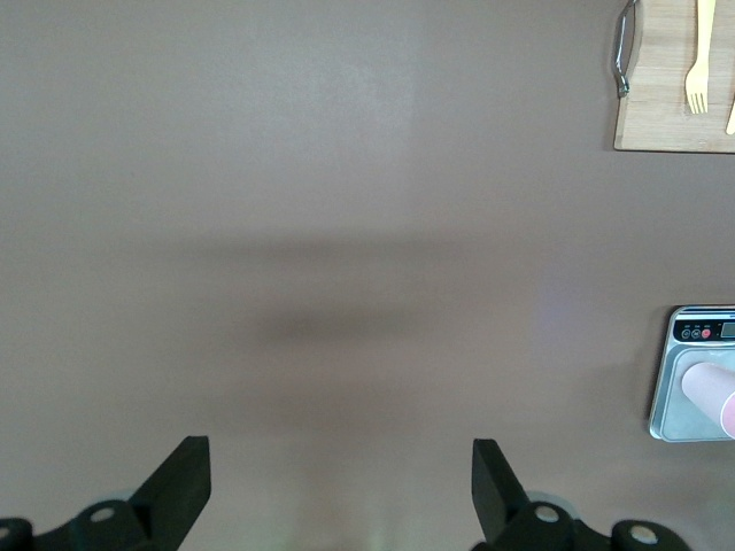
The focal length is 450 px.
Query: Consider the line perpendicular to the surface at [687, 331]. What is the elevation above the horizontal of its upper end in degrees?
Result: roughly 89°
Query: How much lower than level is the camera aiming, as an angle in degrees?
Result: roughly 75°
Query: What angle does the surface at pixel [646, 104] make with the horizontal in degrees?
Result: roughly 5°
